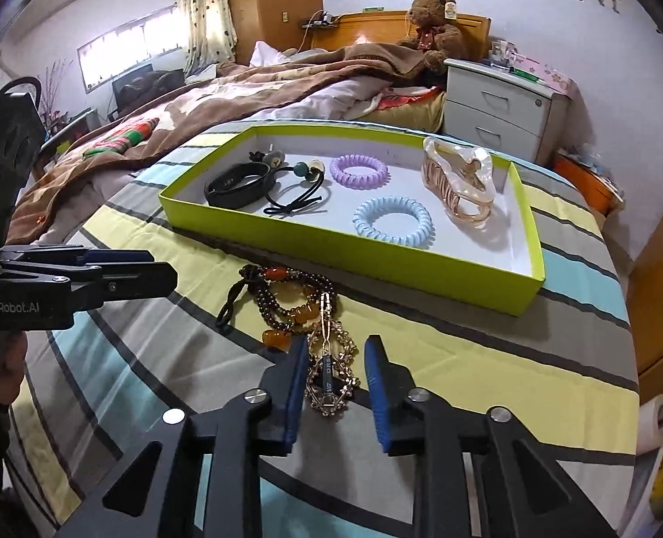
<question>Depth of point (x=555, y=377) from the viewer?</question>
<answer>4.0in</answer>
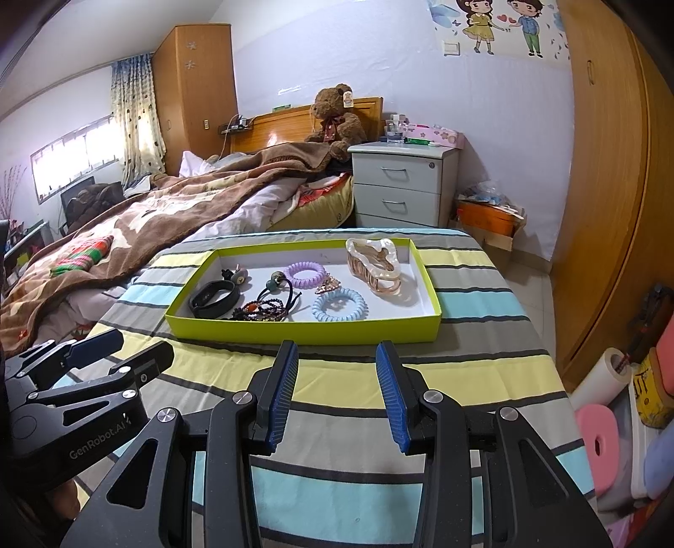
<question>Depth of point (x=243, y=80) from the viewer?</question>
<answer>65.5in</answer>
